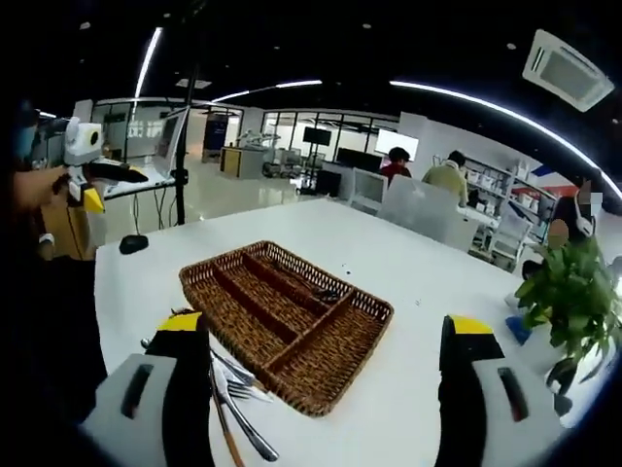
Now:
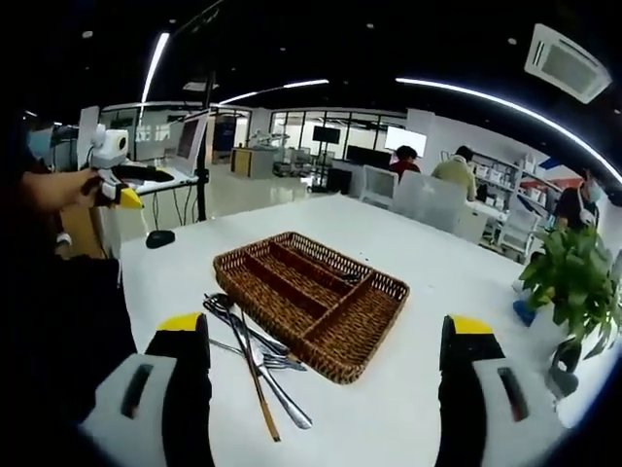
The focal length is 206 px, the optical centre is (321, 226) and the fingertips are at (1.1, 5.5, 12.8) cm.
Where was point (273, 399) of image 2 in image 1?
[237, 429]
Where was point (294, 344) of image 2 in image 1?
[259, 374]
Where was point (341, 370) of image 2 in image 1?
[309, 406]
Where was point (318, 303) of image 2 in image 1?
[288, 326]
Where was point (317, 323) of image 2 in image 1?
[284, 351]
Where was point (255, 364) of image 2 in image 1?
[218, 391]
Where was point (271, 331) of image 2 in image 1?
[236, 355]
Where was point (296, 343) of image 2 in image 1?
[261, 374]
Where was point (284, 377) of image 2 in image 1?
[248, 408]
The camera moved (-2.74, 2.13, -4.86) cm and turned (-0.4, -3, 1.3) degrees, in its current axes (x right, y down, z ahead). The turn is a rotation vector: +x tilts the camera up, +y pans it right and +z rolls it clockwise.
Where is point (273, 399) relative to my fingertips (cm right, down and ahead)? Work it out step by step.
Same point in image 1: (237, 429)
Lens distortion: too large to triangulate
Estimated depth ~ 19.0 cm
Right of the camera ~ -6.4 cm
Down from the camera ~ 22.5 cm
From the fingertips = (right, down, depth) - fingertips = (-6.4, 22.5, 19.0) - (1.1, 5.5, 12.8) = (-7.5, 17.0, 6.2) cm
Is that point where the fingertips would close? no
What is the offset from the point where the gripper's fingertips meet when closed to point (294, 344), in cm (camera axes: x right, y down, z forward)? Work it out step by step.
Same point in image 1: (259, 374)
Lens distortion: too large to triangulate
Estimated depth ~ 26.7 cm
Right of the camera ~ -4.0 cm
Down from the camera ~ 17.6 cm
From the fingertips = (right, down, depth) - fingertips = (-4.0, 17.6, 26.7) - (1.1, 5.5, 12.8) = (-5.1, 12.1, 13.9) cm
Is that point where the fingertips would close? no
